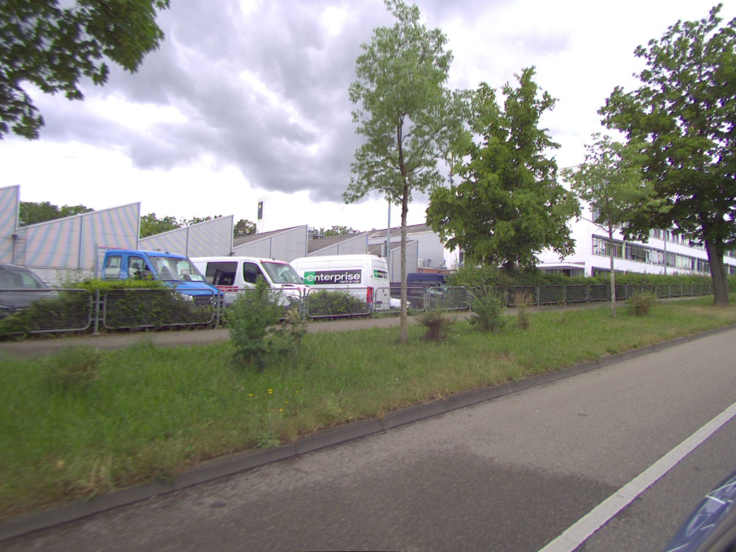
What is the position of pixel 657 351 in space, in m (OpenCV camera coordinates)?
(5.69, 1.43, 9.20)

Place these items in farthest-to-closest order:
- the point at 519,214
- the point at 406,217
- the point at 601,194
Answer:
1. the point at 519,214
2. the point at 601,194
3. the point at 406,217

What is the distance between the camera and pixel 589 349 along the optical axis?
8096 millimetres

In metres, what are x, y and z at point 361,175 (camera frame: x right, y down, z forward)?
(-0.11, -1.70, 7.95)

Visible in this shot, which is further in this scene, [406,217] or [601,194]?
[601,194]

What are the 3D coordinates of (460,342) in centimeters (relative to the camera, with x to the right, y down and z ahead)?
(159, 110, 791)

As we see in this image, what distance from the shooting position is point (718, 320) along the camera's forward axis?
44.5 feet

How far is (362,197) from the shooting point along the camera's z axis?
861 cm

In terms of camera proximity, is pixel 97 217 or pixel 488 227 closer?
pixel 488 227

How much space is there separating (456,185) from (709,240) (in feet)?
36.0

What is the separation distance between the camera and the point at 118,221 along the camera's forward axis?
132 ft

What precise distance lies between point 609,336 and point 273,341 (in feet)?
22.2

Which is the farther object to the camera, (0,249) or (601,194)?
(0,249)

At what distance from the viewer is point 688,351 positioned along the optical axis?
31.0 feet

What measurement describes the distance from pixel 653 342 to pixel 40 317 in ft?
39.9

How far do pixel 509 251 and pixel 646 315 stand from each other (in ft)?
21.2

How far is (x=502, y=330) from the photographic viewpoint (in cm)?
938

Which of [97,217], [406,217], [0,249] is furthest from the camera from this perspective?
[97,217]

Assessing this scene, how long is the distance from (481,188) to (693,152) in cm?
774

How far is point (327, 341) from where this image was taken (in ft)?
24.6

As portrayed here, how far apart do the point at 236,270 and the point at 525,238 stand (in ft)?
40.0

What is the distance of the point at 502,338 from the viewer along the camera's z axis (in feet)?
28.5

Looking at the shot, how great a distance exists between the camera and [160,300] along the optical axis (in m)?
9.89
